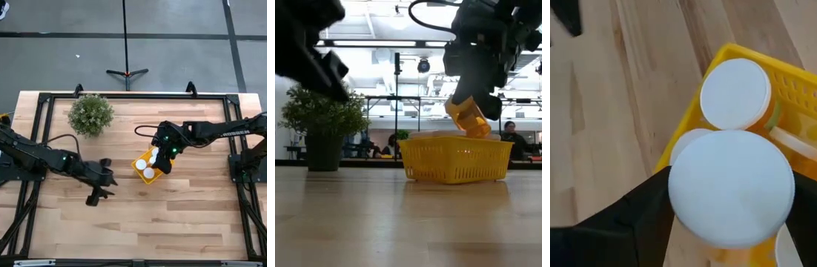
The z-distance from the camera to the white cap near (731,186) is 3.2 inches.
